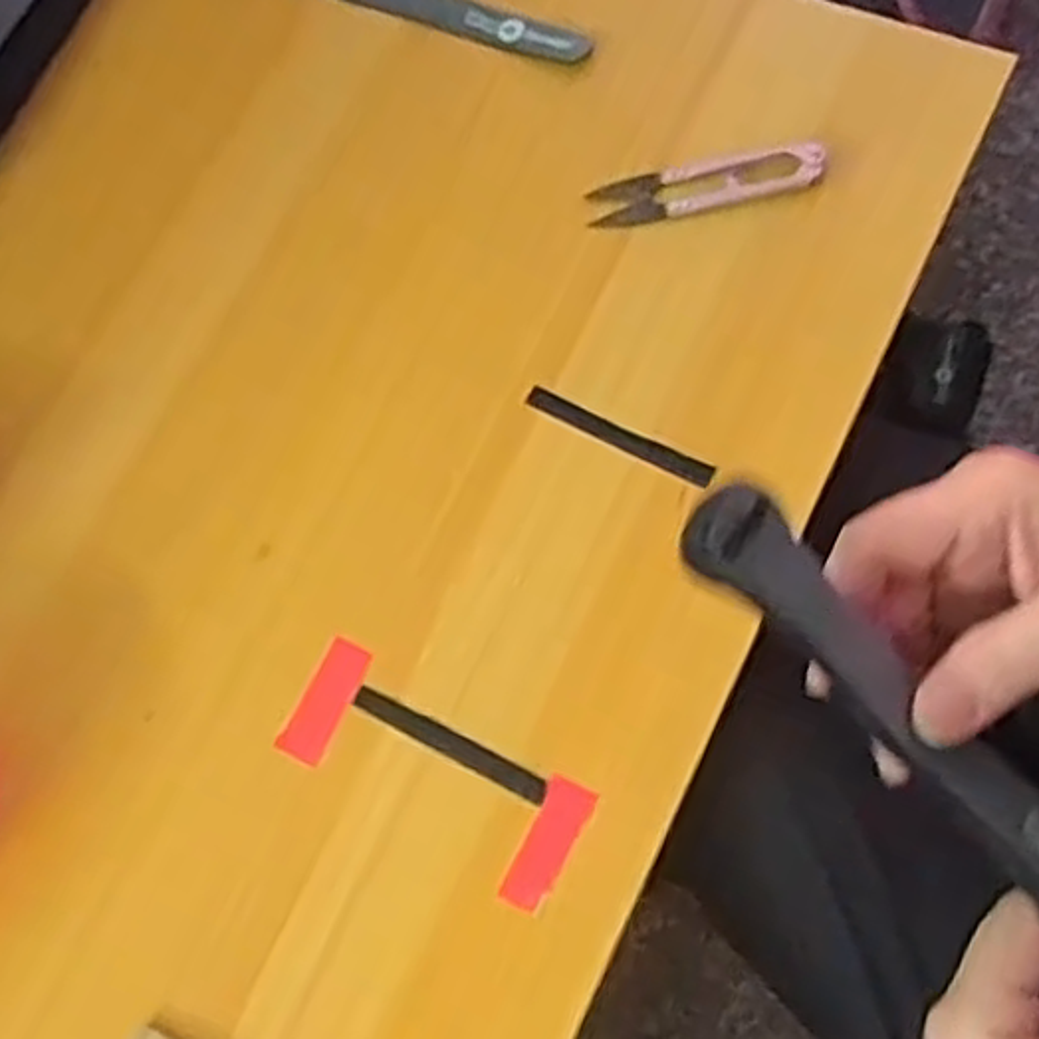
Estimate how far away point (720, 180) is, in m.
0.497
